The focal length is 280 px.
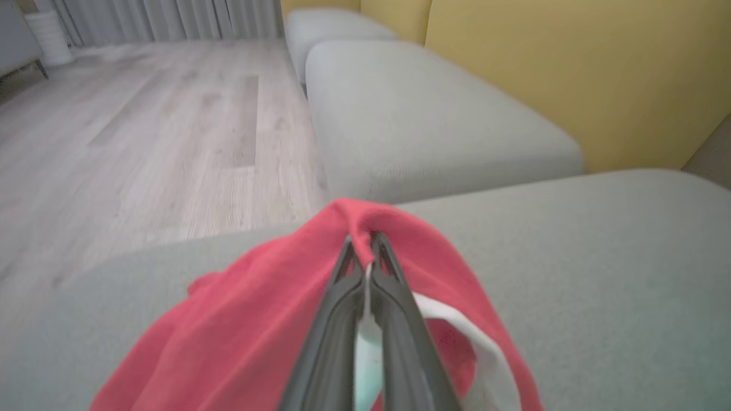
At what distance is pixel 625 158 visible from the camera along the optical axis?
0.640 m

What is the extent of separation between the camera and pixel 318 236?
13.9 cm

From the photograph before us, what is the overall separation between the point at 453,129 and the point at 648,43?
43.8 cm

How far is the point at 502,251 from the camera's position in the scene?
32.0cm

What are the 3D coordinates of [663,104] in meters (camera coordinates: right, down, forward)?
(0.631, -0.242, 0.553)

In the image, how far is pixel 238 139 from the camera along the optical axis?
125.6 centimetres

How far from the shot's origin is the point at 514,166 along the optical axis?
1.895ft

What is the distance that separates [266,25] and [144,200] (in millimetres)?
2710

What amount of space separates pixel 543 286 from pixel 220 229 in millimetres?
844

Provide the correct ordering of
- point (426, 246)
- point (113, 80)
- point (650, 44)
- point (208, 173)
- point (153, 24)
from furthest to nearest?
point (153, 24)
point (113, 80)
point (208, 173)
point (650, 44)
point (426, 246)

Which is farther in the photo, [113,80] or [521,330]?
[113,80]

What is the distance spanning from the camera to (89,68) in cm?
195.9

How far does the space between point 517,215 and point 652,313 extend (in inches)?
6.61

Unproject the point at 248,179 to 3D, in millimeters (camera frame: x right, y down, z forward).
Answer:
(-439, -148, 1044)

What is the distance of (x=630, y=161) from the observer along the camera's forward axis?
0.643 metres

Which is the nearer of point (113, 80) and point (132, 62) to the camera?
point (113, 80)

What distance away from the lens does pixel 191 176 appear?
1.042 meters

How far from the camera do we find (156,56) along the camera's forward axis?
2.206 meters

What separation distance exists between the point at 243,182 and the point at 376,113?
2.027 feet

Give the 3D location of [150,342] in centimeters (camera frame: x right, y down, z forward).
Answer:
(-13.4, 7.7, 16.8)

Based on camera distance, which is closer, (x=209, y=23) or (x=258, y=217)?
(x=258, y=217)

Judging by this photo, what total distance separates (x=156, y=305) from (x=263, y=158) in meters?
0.992

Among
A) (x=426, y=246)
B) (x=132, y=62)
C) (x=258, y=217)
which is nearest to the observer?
(x=426, y=246)
